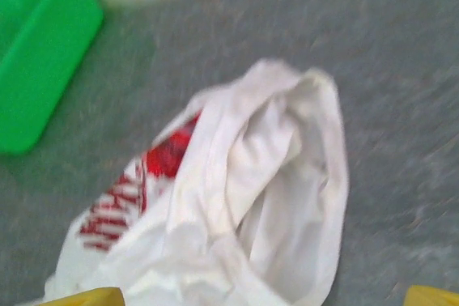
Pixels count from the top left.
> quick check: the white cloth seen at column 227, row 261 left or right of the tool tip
Left
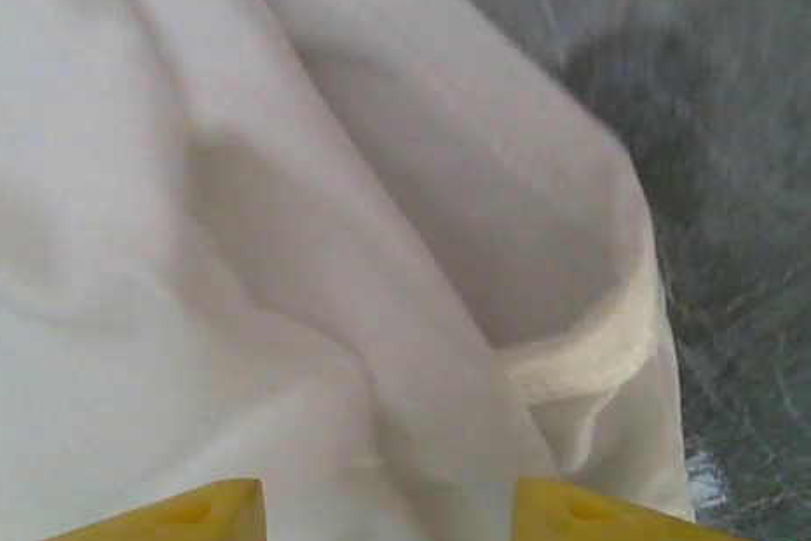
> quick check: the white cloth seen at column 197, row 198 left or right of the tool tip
Left
